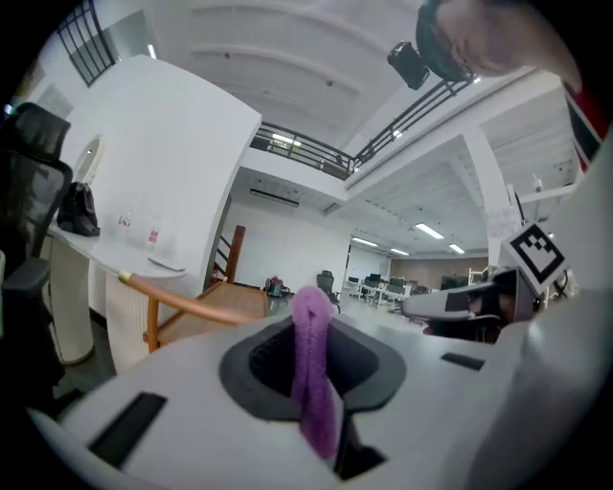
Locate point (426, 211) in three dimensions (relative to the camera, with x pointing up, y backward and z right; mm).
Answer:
(758, -2671, 2700)

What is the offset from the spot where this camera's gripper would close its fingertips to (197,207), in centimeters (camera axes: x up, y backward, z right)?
(29.0, -64.1, -68.0)

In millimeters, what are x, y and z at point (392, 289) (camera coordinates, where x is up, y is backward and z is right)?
(-1477, -4311, 2846)

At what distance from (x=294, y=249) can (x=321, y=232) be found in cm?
88.3

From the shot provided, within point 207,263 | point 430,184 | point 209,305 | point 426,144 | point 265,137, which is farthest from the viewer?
point 265,137

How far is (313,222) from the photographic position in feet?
12.552

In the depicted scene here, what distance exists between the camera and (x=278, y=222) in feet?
11.586

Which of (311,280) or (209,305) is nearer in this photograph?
(209,305)

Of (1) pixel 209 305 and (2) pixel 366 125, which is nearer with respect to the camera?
(1) pixel 209 305

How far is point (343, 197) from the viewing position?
8.996 feet

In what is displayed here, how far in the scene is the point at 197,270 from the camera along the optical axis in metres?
0.733

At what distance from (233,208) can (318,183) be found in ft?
6.943

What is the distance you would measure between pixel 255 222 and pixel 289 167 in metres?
1.590

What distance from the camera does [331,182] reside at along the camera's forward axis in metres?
2.678

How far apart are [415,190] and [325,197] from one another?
1.717 meters

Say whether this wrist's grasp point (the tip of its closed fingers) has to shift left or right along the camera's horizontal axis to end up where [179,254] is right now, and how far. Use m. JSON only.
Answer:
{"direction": "left", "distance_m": 0.767}

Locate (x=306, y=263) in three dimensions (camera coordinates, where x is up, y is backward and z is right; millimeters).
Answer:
(-474, -3712, -1)

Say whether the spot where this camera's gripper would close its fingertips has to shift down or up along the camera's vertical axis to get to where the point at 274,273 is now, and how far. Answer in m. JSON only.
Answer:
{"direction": "down", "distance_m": 0.627}

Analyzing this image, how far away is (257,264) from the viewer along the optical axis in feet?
10.921

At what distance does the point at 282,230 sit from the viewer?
3551 mm

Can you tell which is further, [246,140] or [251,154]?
[251,154]

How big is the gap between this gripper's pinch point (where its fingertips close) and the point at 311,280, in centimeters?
372.1

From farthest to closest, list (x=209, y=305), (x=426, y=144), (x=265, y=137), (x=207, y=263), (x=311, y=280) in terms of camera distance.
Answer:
(x=311, y=280)
(x=265, y=137)
(x=426, y=144)
(x=207, y=263)
(x=209, y=305)

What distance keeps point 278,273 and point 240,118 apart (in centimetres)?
311.3

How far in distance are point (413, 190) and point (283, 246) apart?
3.045m

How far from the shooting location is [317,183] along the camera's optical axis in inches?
101.35

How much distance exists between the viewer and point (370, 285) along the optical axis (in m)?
5.348
